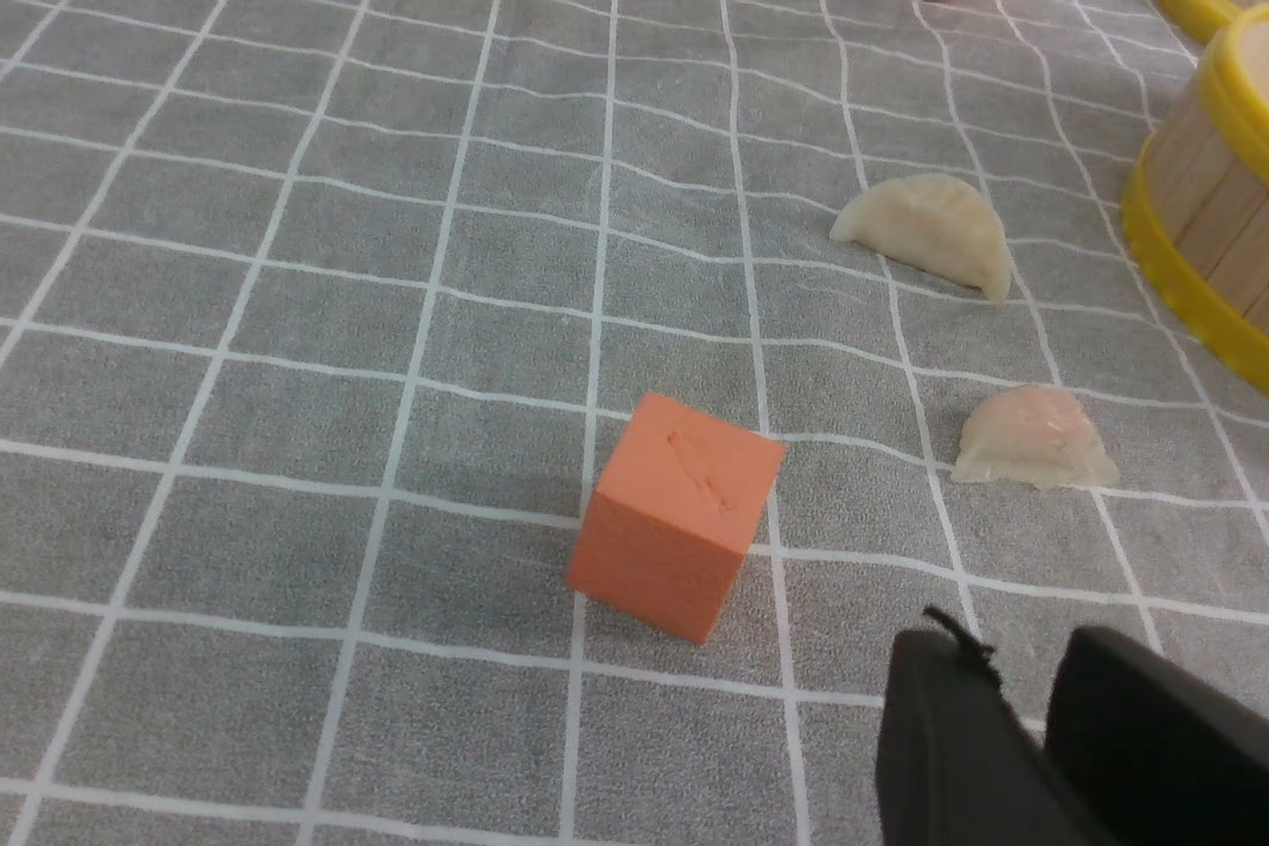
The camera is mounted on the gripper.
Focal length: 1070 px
How long does the orange block measure from end to end, in mm? Number only. -> 48
Give me the range from the camera to the pale dumpling located at x=929, y=230. Report lengths in mm. Number only. -> 359
Tell me if the orange block would slide into a 50 millimeters opening without touching the sides. -> yep
Which object lies further away from the lens, the pinkish dumpling located at x=1031, y=440 or the orange block? -> pinkish dumpling
